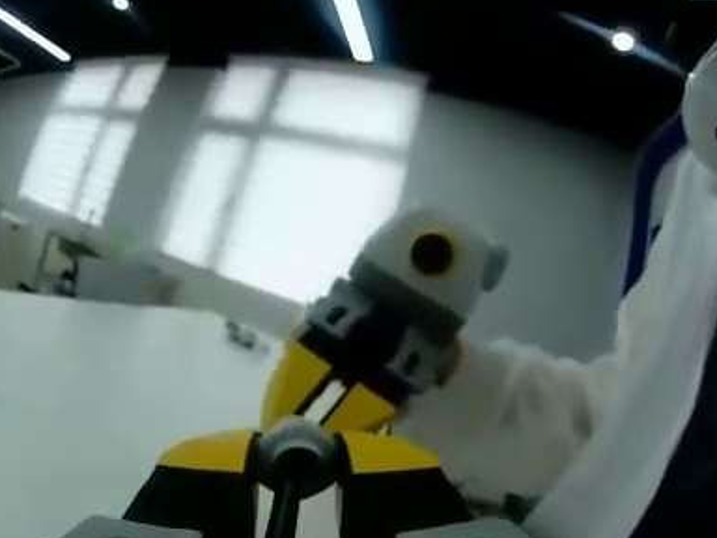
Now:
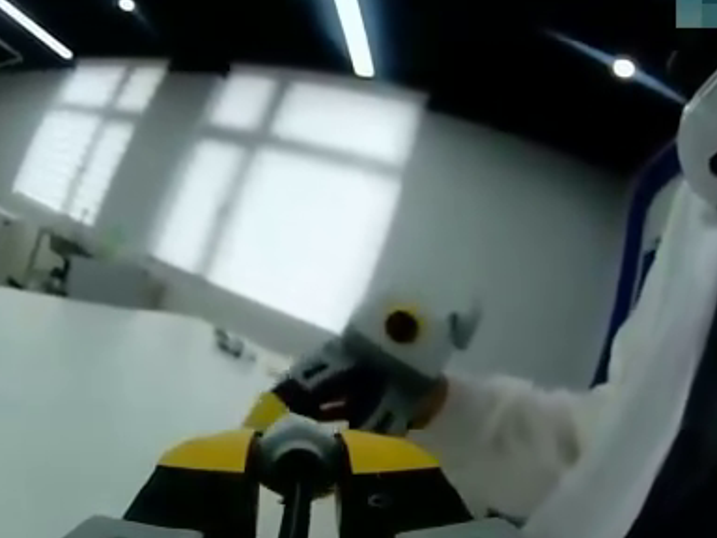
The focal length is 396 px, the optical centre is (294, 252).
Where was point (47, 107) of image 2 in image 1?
[48, 111]
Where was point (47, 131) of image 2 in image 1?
[49, 135]
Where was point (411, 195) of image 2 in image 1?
[416, 176]
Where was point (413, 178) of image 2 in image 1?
[417, 160]
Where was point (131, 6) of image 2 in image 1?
[125, 5]
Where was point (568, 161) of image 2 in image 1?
[572, 137]
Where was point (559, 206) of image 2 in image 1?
[565, 183]
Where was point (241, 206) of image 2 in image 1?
[247, 197]
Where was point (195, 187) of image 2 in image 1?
[199, 181]
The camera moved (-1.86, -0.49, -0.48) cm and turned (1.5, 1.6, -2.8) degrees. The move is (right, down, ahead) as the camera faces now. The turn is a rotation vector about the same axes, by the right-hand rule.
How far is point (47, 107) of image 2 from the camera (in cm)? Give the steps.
Match in image 1: (48, 111)
Lens distortion: too large to triangulate
Estimated depth ≈ 350.5 cm
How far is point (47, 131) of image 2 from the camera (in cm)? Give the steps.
Match in image 1: (49, 135)
Lens distortion: too large to triangulate
Estimated depth ≈ 340.9 cm
